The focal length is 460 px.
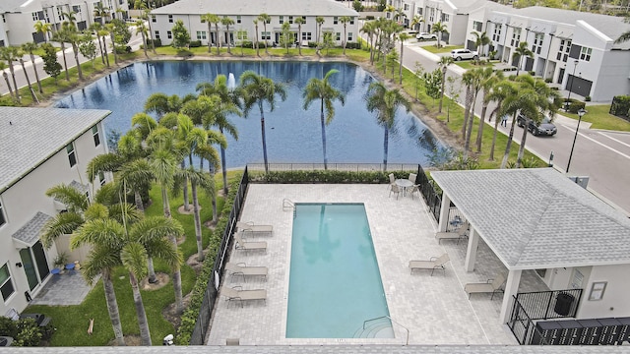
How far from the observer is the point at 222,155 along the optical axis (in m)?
27.1

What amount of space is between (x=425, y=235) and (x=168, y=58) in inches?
2134

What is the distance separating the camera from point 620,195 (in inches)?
1096

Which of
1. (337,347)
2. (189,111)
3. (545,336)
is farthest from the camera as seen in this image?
(189,111)

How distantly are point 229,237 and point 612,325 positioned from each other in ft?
52.4

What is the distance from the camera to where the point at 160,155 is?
16297 millimetres

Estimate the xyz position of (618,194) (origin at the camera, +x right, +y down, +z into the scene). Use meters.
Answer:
(18.51, 1.05, 27.97)

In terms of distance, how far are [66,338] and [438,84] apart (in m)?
35.4

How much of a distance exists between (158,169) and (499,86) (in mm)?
22981

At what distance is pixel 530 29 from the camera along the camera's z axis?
55.1m

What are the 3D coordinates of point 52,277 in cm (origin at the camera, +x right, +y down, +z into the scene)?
(-1129, 434, 1975)

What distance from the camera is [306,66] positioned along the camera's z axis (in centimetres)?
6406

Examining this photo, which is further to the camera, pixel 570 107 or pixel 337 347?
pixel 570 107

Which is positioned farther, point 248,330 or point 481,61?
point 481,61

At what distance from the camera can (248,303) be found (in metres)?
18.3

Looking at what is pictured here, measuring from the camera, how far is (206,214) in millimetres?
25266

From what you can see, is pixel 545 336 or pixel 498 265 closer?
pixel 545 336

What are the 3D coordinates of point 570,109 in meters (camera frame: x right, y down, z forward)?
(23.67, -6.25, 42.53)

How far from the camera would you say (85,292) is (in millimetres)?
18812

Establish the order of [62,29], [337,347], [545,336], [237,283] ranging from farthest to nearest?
[62,29]
[237,283]
[545,336]
[337,347]

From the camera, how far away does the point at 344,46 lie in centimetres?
6988

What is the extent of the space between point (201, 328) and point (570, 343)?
12748 millimetres

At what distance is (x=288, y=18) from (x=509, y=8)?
109 feet
